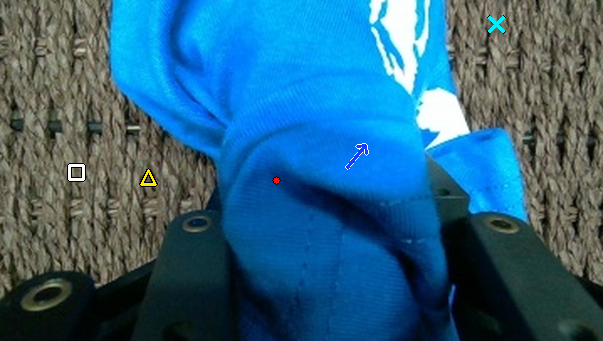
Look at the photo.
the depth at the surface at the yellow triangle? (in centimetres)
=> About 11.7 cm.
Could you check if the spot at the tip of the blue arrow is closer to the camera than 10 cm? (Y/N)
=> Y.
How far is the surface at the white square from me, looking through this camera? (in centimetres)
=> About 11.6 cm.
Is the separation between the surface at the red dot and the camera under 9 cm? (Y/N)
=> Y.
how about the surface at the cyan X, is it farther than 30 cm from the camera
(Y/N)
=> N.
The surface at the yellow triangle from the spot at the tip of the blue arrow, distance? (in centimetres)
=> About 7.9 cm.
